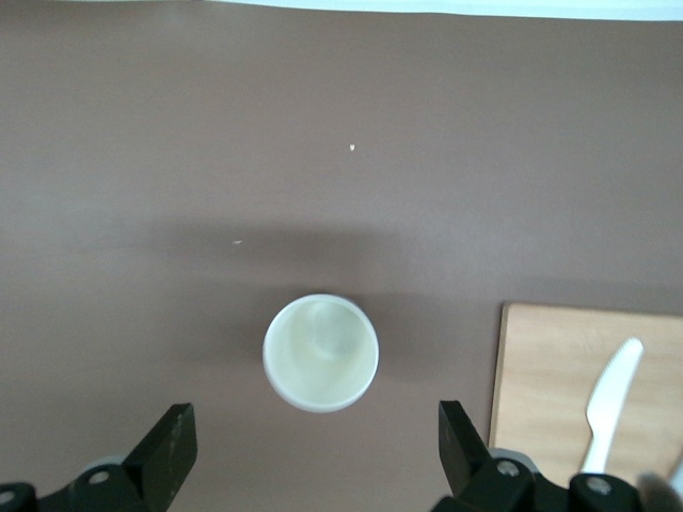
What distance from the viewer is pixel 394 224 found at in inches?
13.58

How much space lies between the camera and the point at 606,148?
330mm

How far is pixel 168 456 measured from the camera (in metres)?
0.125

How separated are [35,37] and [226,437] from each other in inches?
15.46

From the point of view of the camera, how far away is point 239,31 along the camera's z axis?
0.350 metres

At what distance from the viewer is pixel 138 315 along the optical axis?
1.195 feet

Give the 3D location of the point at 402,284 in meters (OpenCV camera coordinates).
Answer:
(0.049, 0.022, 0.346)

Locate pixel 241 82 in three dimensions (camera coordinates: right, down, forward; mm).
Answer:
(-87, -150, 351)

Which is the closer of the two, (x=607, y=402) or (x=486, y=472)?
(x=486, y=472)

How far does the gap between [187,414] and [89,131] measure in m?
0.325

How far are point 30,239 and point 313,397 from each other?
29.9cm

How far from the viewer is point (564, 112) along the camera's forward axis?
33.2 cm

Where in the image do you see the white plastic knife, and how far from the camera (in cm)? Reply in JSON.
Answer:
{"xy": [610, 400], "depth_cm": 32.1}

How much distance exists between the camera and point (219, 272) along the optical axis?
0.358 m

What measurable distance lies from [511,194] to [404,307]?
12.8 cm

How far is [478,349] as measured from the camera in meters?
0.343

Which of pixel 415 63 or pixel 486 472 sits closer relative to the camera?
pixel 486 472

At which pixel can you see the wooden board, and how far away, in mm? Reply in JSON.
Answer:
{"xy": [582, 378], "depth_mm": 323}
